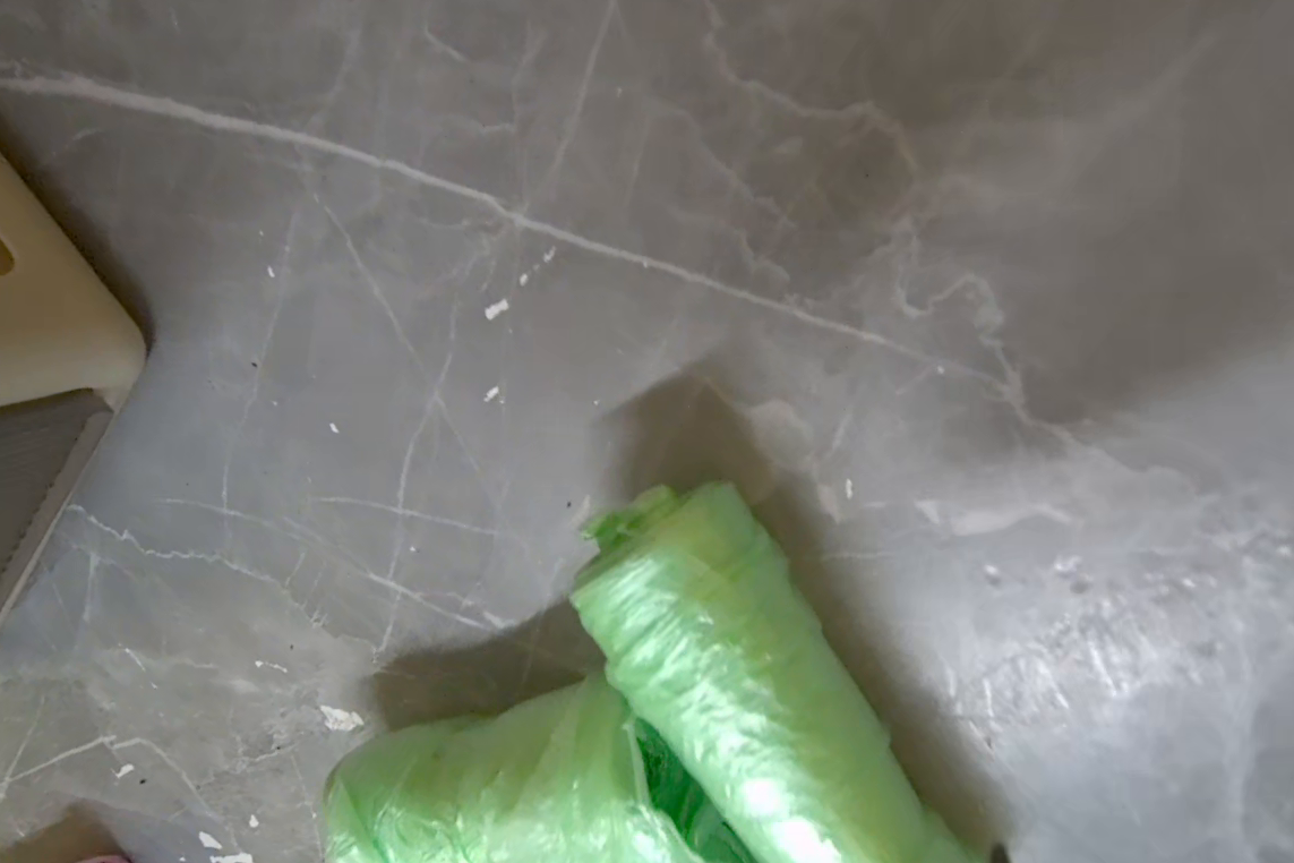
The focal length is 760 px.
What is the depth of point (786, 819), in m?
0.138
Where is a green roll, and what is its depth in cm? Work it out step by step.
Location: (726, 667)
Endpoints: (719, 809), (873, 711)
Span in pixels = √((873 − 719)² + (809 − 711)²) = 183 px
Actual span ≈ 3.4 cm
Distance = focal length × actual span ÷ span in pixels = 760 × 3.4 ÷ 183 = 14.1 cm
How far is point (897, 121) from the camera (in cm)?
12.3
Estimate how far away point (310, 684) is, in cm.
22.6
